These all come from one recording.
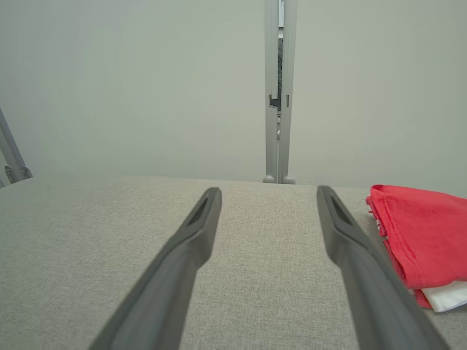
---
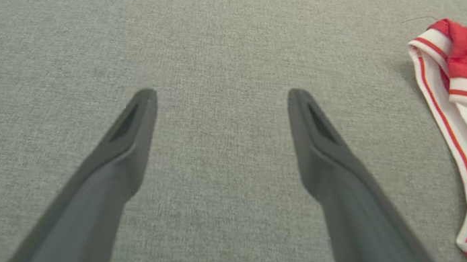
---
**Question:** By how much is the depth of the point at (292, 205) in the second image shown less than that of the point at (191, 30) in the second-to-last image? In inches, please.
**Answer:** 18.7 inches

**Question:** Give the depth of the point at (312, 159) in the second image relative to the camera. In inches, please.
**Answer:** 3.3 inches

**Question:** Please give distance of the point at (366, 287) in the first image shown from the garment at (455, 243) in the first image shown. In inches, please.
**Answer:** 10.1 inches

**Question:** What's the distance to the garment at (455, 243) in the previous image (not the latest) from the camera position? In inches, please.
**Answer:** 8.8 inches

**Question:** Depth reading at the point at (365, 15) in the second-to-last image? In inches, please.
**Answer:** 21.5 inches

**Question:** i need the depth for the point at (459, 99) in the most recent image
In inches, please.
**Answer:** 8.8 inches

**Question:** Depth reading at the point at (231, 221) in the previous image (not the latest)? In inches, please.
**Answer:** 14.4 inches

